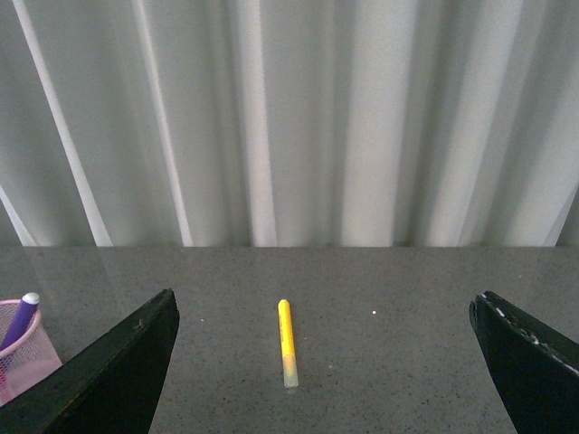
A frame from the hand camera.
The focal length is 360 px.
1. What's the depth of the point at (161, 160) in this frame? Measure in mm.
The point at (161, 160) has a depth from the camera of 585 millimetres.
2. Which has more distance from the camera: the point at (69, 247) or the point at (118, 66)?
Between the point at (69, 247) and the point at (118, 66), the one that lies farther from the camera is the point at (69, 247).
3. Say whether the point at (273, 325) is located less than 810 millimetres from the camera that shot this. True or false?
true
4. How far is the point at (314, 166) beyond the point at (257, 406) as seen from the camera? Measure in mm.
The range offset of the point at (314, 166) beyond the point at (257, 406) is 241 millimetres.
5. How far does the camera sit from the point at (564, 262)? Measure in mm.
Seen from the camera, the point at (564, 262) lies at a depth of 599 millimetres.
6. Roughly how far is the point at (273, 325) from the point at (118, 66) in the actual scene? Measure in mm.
The point at (118, 66) lies at a distance from the point at (273, 325) of about 452 millimetres.
